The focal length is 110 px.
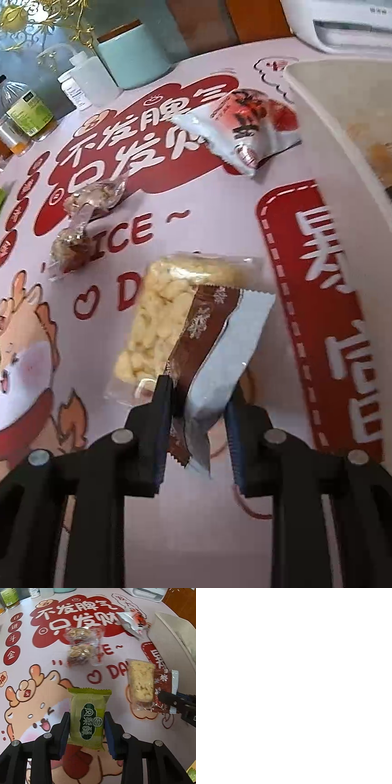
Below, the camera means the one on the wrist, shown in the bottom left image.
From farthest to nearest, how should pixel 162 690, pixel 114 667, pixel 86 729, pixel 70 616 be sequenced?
pixel 70 616 > pixel 114 667 > pixel 162 690 > pixel 86 729

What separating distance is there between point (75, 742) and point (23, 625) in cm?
35.9

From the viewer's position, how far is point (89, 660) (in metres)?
0.225

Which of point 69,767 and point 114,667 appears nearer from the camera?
point 69,767

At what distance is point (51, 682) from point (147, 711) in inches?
7.88

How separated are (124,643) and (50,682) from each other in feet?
0.646

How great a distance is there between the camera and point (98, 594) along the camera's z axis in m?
0.363

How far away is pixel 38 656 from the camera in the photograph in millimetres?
214

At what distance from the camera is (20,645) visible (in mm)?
219

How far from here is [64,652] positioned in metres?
0.225

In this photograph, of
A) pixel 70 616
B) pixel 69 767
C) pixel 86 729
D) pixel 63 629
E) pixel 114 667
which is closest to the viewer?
pixel 86 729

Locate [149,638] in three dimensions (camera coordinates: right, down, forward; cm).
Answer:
(15.8, -14.2, 28.6)

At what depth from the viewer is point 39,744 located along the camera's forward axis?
62 millimetres

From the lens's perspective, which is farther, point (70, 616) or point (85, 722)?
point (70, 616)

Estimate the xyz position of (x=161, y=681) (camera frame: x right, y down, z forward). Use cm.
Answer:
(11.8, -0.8, 18.1)

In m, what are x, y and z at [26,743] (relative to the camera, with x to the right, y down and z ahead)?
(-0.055, 0.046, 0.065)

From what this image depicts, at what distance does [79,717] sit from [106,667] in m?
0.141

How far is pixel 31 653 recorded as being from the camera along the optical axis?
0.703 ft

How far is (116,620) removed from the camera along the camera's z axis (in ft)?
0.965

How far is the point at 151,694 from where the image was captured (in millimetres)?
183

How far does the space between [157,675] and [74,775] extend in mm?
239

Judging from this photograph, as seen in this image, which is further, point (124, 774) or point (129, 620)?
point (129, 620)

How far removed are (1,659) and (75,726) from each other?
0.873 ft
